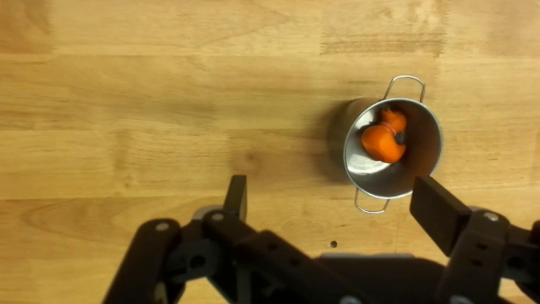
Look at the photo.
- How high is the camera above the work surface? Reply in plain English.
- It's 34.2 cm up.
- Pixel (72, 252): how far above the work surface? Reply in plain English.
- It's 0.0 cm up.
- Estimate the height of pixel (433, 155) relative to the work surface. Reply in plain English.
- It's 6.4 cm up.
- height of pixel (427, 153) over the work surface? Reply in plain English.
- It's 5.3 cm up.
